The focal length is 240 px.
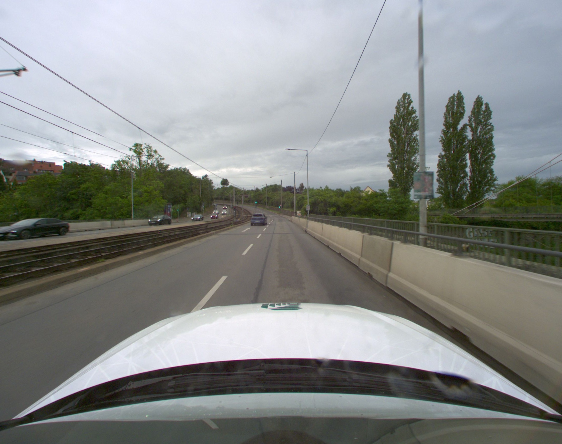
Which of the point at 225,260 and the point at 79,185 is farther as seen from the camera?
the point at 79,185

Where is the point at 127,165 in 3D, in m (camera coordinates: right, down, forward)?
(-29.38, -10.67, 45.49)

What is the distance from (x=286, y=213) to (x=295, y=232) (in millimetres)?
60242

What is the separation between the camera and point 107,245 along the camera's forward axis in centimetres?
1229

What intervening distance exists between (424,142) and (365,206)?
4181cm

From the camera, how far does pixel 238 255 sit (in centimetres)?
875

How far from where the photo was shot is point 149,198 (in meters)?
47.2

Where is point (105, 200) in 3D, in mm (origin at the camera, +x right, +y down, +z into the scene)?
(-31499, -3755, 42871)

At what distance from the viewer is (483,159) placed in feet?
164

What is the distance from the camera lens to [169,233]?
18.6 m

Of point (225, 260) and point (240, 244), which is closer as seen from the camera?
point (225, 260)

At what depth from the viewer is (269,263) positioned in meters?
7.18

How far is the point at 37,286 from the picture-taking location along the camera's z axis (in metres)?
4.78

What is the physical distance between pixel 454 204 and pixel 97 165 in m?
77.9

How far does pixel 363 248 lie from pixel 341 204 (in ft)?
134

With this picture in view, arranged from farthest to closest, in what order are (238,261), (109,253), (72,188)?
(72,188) → (109,253) → (238,261)

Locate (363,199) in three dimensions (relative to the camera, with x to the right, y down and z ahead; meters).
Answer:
(17.19, -4.63, 50.74)

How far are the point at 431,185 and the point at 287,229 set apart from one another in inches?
556

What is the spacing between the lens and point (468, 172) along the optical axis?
4994 centimetres

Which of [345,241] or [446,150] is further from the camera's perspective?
[446,150]

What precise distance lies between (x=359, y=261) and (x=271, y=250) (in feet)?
12.6

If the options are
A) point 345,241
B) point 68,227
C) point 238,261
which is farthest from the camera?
point 68,227

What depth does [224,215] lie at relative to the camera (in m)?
69.7
